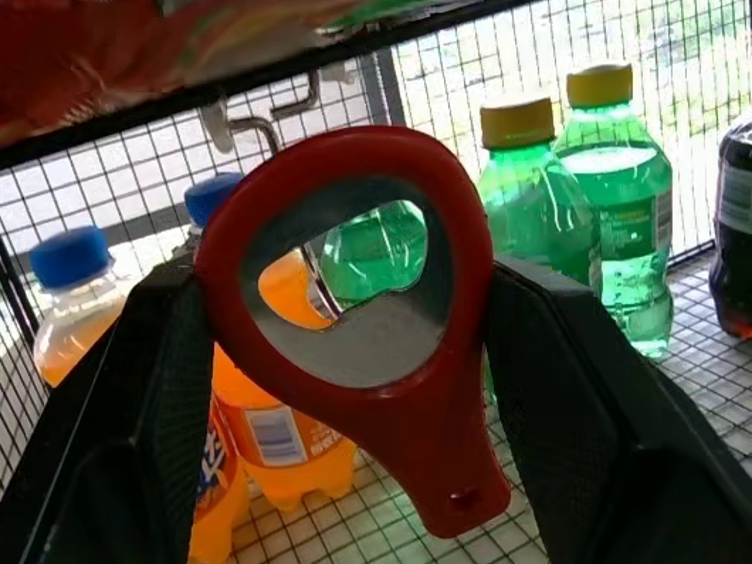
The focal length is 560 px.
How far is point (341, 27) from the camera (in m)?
0.085
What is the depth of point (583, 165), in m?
0.276
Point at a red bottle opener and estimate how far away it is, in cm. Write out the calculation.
Pixel: (449, 455)
Opposite edges: (220, 345), (480, 326)
Size in pixels = sqrt((480 - 220)**2 + (345 - 326)**2) = 261 px
Real size ~ 4.2 cm
Distance from the camera = focal length * real size / size in pixels = 560 * 4.2 / 261 = 9.0 cm
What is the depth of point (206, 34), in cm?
7.3
